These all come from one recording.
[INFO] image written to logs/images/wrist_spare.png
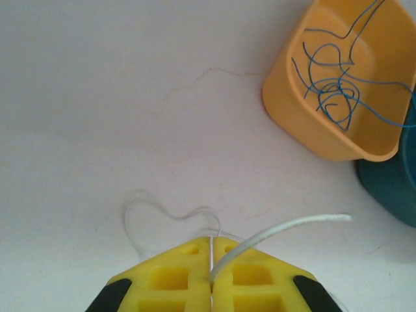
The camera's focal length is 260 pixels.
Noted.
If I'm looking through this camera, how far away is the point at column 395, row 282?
About 31 cm.
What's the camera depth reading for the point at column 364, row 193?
About 33 cm.
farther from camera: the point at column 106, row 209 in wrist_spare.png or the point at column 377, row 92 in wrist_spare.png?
The point at column 377, row 92 in wrist_spare.png.
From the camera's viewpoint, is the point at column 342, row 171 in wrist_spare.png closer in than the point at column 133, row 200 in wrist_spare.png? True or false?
False.
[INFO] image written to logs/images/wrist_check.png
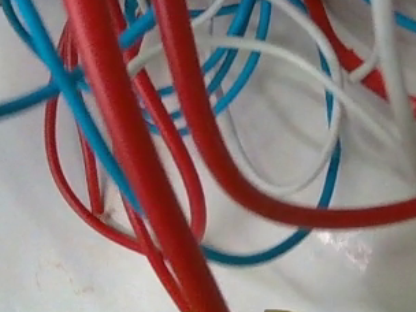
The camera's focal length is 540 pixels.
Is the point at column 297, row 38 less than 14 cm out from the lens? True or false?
True.
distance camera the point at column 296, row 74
About 11 cm.
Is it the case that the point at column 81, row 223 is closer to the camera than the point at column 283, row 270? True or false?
False.
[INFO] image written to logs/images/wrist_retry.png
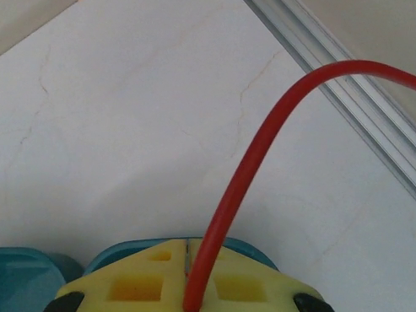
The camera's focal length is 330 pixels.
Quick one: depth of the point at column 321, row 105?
About 32 cm.
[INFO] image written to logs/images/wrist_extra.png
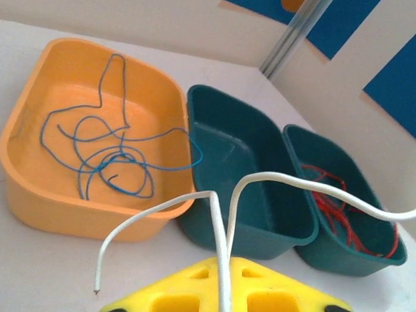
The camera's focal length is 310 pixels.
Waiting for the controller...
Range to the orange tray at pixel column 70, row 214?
About 24 cm.
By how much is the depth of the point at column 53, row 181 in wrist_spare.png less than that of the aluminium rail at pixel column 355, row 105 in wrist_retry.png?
13 cm.
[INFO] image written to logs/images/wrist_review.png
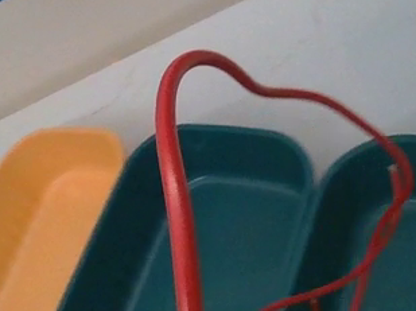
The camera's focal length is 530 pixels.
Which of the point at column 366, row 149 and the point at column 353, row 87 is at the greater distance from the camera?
The point at column 353, row 87.
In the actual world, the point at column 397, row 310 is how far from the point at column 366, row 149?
About 11 cm.
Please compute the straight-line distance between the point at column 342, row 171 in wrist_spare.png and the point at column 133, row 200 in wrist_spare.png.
About 26 cm.
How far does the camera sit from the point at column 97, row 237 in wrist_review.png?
About 41 cm.
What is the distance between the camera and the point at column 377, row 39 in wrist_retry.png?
About 32 cm.
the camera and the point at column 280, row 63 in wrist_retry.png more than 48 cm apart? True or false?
False.
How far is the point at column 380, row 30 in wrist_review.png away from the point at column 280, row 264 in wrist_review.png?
About 23 cm.
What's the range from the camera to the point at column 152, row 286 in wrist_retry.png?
About 7 cm.
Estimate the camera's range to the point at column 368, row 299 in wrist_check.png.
About 10 cm.
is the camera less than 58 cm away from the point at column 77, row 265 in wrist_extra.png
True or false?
True.
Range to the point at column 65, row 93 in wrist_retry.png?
About 36 cm.
